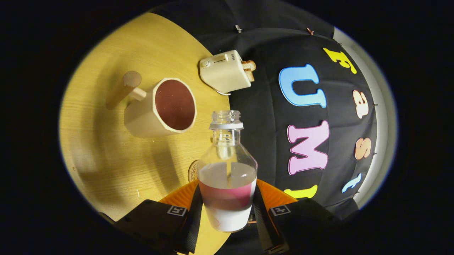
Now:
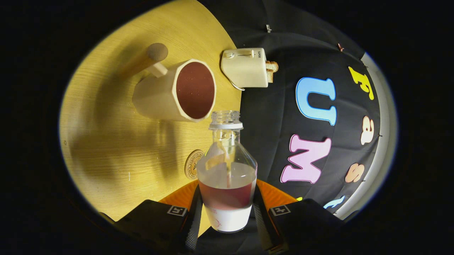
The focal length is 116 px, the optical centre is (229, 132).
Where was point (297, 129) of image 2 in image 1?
[291, 119]
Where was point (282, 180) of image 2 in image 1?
[290, 172]
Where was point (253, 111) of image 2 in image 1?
[244, 112]
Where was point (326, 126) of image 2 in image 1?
[319, 109]
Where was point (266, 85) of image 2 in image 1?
[249, 85]
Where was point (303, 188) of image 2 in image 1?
[315, 176]
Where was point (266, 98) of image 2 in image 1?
[253, 97]
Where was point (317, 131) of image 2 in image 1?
[311, 116]
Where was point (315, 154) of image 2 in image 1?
[316, 140]
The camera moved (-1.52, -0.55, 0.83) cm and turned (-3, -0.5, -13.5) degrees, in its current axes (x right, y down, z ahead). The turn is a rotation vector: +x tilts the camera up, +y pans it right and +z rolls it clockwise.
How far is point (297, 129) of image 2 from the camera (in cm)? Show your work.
Same point in image 1: (291, 119)
Lens distortion: too large to triangulate
Depth by eye ≈ 57.0 cm
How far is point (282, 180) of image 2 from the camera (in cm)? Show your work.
Same point in image 1: (290, 172)
Lens distortion: too large to triangulate
Depth by eye ≈ 61.1 cm
